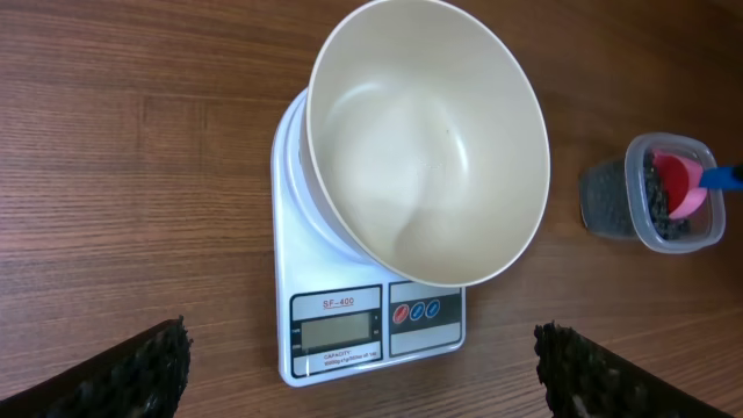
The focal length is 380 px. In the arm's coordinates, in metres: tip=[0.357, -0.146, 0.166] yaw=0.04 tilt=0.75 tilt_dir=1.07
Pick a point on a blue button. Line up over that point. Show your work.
Blue button: at (416, 312)
Spot straight below the gripper: (256, 298)
Offset right in the picture ≈ 0.117 m
Offset up in the picture ≈ -0.013 m
Picture right, in the arm's axes = (cos(yaw), sin(yaw)) = (cos(0.04), sin(0.04)) = (0.999, 0.040)
Picture up, in the arm's axes = (-sin(yaw), cos(yaw)) = (-0.040, 0.999)
Move = offset right · picture right + offset up · picture up = 0.117 · (0.999, 0.040) + (-0.013) · (-0.040, 0.999) = (0.117, -0.008) m
Target = tip + move = (0.357, -0.146) + (0.117, -0.008) = (0.474, -0.154) m
Length of the move = √(0.117² + (-0.008)²) = 0.117 m
Lined up before moving (within 0.02 m)? 0.117 ≥ 0.02, so no
